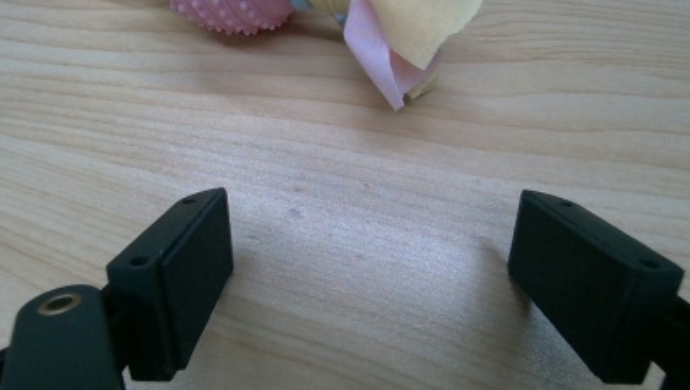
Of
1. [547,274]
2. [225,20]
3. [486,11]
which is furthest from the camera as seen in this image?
[486,11]

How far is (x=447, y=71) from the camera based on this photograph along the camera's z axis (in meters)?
0.137

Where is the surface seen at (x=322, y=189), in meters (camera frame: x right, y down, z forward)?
(-0.007, -0.002, 0.113)

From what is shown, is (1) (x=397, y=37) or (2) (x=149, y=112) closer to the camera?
(1) (x=397, y=37)

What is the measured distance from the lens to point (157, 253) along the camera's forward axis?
0.196 feet

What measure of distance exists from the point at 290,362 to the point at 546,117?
0.359 ft

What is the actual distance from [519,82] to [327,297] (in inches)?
3.92

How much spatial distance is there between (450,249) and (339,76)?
0.232 feet

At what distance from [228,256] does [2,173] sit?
7.9cm

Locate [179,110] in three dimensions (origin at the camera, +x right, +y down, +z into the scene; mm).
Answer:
(-55, -28, 126)

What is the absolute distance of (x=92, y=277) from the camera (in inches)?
3.90

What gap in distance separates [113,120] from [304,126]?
6.3cm

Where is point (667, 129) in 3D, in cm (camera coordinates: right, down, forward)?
(10.5, -2.1, 12.5)

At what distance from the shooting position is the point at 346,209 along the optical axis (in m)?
0.110

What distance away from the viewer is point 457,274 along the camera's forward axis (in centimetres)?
10.1

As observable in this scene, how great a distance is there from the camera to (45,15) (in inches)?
5.86

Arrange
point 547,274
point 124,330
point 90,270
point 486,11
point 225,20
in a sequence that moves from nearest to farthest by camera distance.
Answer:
point 124,330 → point 547,274 → point 90,270 → point 225,20 → point 486,11

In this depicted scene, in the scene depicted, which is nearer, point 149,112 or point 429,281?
point 429,281

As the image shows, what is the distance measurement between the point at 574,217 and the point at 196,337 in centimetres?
7.5

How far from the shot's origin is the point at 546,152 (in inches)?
4.73

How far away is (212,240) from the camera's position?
0.078 metres

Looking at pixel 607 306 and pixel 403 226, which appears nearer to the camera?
pixel 607 306

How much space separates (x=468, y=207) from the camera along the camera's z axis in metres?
0.111
